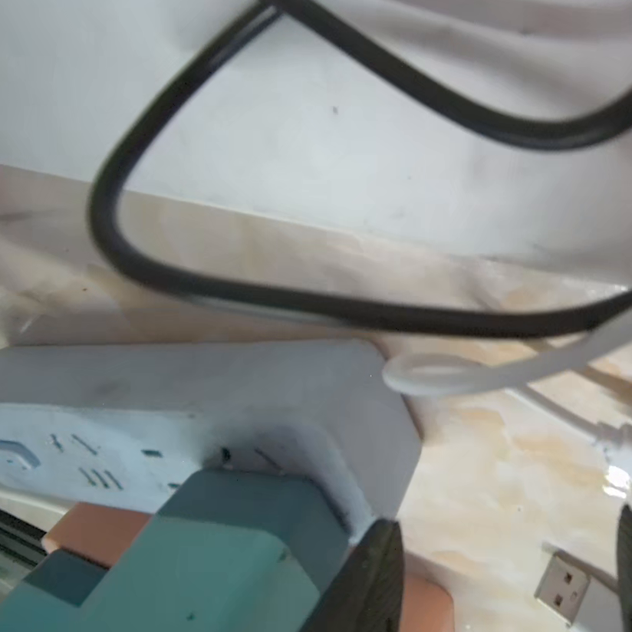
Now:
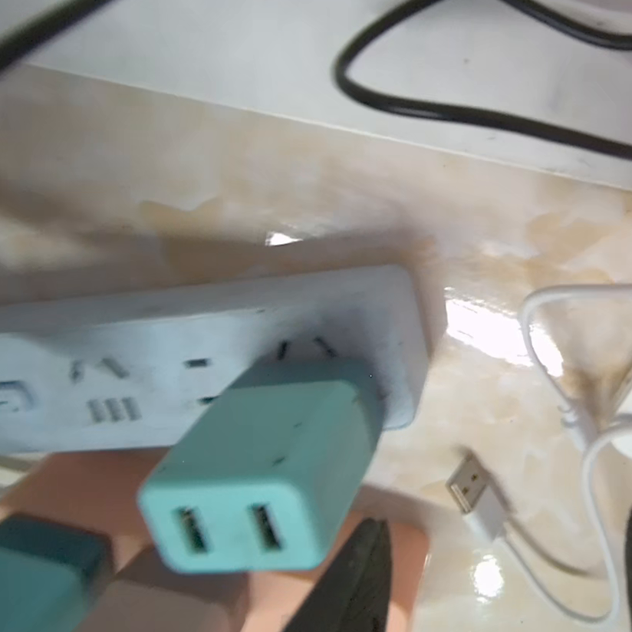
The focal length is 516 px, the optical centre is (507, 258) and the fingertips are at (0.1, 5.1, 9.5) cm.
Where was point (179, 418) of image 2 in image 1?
[154, 495]
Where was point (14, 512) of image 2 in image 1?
[60, 546]
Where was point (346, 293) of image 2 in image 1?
[275, 405]
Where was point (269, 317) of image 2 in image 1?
[201, 422]
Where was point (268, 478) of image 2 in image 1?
out of view
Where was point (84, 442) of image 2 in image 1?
[92, 498]
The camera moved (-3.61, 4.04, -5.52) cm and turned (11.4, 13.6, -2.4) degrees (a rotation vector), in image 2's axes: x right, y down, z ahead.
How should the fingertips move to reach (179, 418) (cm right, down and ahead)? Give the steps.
Match in image 1: (154, 495)
Lens distortion: small
Without the rotation = (154, 495) rotated by (-11.4, -13.6, 2.4) degrees = (-161, 696)
Parallax in x = -161 − 179 = -340 px
Pixels from centre = -161 − 507 = -668 px
Depth = (focal length × move right − pixels from centre × move ahead) / parallax = (516 × (-3.61) − (-668) × (-5.52)) / (-340) = (-1862.76 − 3687.36) / (-340) = -5550.12 / (-340) = 16.3 cm
Right of the camera ≈ -10.4 cm
Down from the camera ≈ 4.7 cm
Offset = (right, down, depth) − fingertips = (-10.4, 4.7, 16.3) − (0.1, 5.1, 9.5) = (-10.5, -0.4, 6.8) cm
Between the fingers? no
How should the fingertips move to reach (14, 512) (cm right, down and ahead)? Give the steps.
Match in image 1: (60, 546)
Lens distortion: small
Without the rotation = (60, 546) rotated by (-11.4, -13.6, 2.4) degrees = (-369, 806)
Parallax in x = -369 − 14 = -383 px
Pixels from centre = -369 − 507 = -876 px
Depth = (focal length × move right − pixels from centre × move ahead) / parallax = (516 × (-3.61) − (-876) × (-5.52)) / (-383) = (-1862.76 − 4835.52) / (-383) = -6698.28 / (-383) = 17.5 cm
Right of the camera ≈ -16.8 cm
Down from the camera ≈ 8.1 cm
Offset = (right, down, depth) − fingertips = (-16.8, 8.1, 17.5) − (0.1, 5.1, 9.5) = (-16.9, 3.0, 8.0) cm
Between the fingers? no
